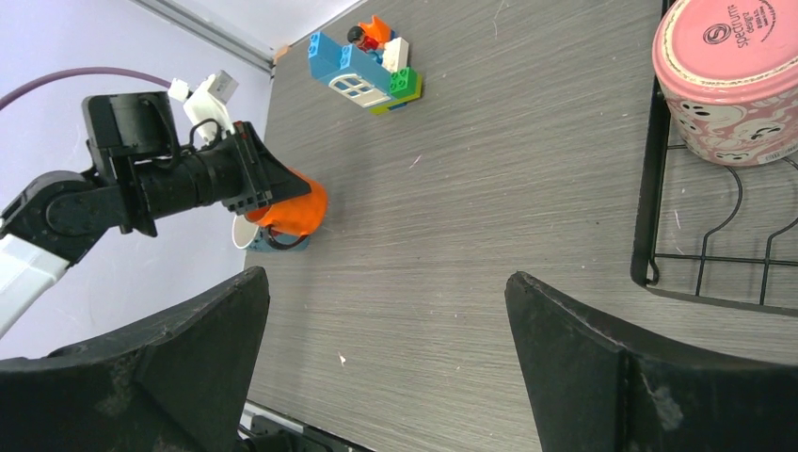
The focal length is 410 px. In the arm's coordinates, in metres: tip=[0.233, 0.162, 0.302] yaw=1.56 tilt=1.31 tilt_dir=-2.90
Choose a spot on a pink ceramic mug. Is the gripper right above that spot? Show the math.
Pink ceramic mug: at (724, 40)
Where the gripper would land: (614, 331)
Error right in the picture: about 0.119 m
Error up in the picture: about 0.139 m
Picture right, in the arm's axes = (cos(yaw), sin(yaw)) = (cos(1.56), sin(1.56)) = (0.011, 1.000)
Picture up, in the arm's axes = (-sin(yaw), cos(yaw)) = (-1.000, 0.011)
Move = error right * picture right + error up * picture up = 0.119 * (0.011, 1.000) + 0.139 * (-1.000, 0.011) = (-0.138, 0.121) m
Goal = tip + move = (0.233, 0.162) + (-0.138, 0.121) = (0.095, 0.283) m
Length of the move = sqrt((-0.138)^2 + 0.121^2) = 0.184 m
Lined up (within 0.02 m)? 0.184 >= 0.02, so no
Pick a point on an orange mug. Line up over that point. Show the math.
Orange mug: at (292, 217)
Where the gripper would land: (614, 331)
Error right in the picture: about -0.336 m
Error up in the picture: about 0.162 m
Picture right, in the arm's axes = (cos(yaw), sin(yaw)) = (cos(1.56), sin(1.56)) = (0.011, 1.000)
Picture up, in the arm's axes = (-sin(yaw), cos(yaw)) = (-1.000, 0.011)
Move = error right * picture right + error up * picture up = -0.336 * (0.011, 1.000) + 0.162 * (-1.000, 0.011) = (-0.166, -0.334) m
Goal = tip + move = (0.233, 0.162) + (-0.166, -0.334) = (0.067, -0.172) m
Length of the move = sqrt((-0.166)^2 + (-0.334)^2) = 0.373 m
Already lined up (within 0.02 m)? 0.373 >= 0.02, so no
